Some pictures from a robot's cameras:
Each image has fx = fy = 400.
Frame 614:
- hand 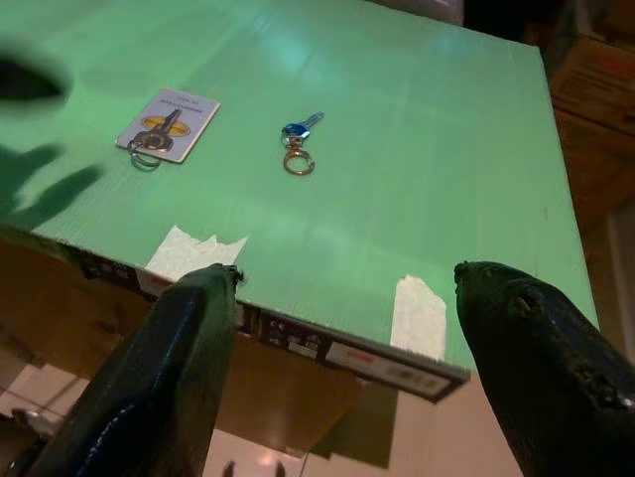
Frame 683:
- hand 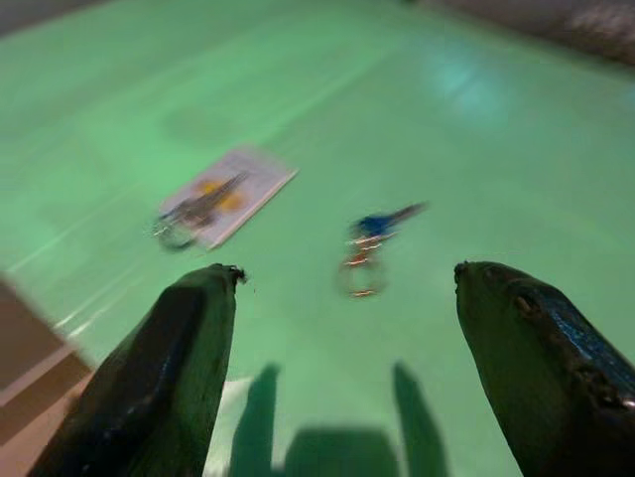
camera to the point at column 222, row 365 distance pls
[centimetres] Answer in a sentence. The point at column 222, row 365 sits about 9.0 cm away.
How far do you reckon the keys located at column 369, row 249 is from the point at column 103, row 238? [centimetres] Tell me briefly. roughly 15.6 cm
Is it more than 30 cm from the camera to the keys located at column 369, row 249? no
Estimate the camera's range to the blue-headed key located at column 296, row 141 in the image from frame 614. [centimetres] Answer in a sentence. Its depth is about 32.4 cm.
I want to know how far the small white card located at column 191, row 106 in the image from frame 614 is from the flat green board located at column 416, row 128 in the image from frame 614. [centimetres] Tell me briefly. About 20.3 cm, straight-line.
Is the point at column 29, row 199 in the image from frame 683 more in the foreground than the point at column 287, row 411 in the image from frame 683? no
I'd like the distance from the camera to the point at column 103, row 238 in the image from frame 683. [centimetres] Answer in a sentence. It's 23.3 cm away.
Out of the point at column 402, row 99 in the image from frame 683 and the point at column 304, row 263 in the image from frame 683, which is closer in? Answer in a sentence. The point at column 304, row 263 in the image from frame 683 is closest.
